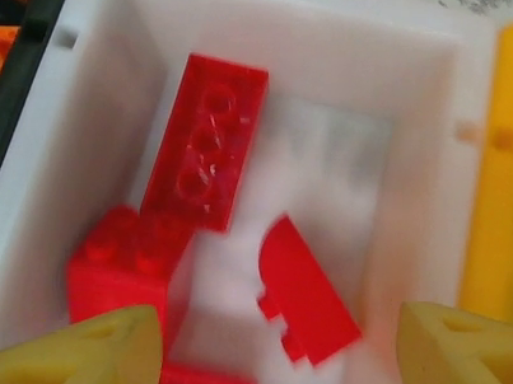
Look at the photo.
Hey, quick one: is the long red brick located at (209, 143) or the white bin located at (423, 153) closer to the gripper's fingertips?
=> white bin
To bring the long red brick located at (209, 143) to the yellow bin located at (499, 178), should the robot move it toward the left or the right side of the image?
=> right
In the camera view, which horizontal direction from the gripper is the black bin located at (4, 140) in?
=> left
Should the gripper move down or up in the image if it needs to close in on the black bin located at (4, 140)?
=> up
